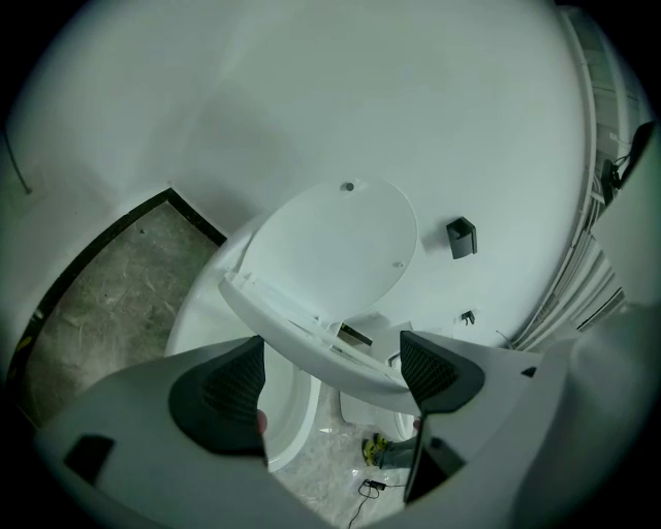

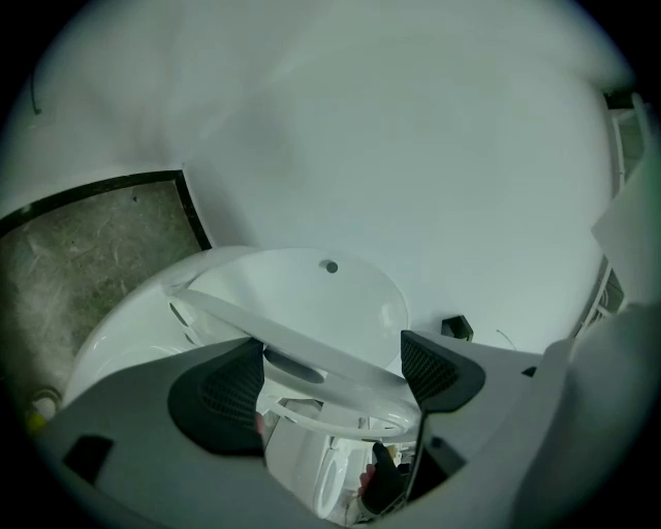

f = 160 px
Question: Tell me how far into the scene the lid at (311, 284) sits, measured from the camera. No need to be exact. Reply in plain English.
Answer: Somewhere near 8 inches.

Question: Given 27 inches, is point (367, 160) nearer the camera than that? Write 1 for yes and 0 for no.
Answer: 1

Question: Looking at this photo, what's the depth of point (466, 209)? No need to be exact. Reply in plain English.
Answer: About 14 inches from the camera.

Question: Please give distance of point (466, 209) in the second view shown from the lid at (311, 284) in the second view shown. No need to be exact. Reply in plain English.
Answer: Estimated: 19 inches.

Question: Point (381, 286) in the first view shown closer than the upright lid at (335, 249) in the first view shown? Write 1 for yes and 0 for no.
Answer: 0

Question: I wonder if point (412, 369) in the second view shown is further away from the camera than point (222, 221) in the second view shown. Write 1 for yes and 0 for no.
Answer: 0

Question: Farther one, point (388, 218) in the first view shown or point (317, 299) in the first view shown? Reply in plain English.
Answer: Point (317, 299) in the first view shown sits farther back.

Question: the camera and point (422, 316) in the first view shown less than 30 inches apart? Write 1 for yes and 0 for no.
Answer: 0

